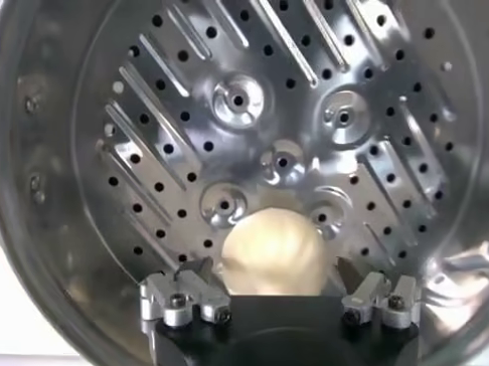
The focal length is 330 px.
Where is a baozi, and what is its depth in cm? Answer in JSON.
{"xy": [272, 251], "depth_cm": 22.7}
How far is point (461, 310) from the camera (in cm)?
20.5
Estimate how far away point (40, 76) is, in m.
0.171
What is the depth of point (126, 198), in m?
0.233
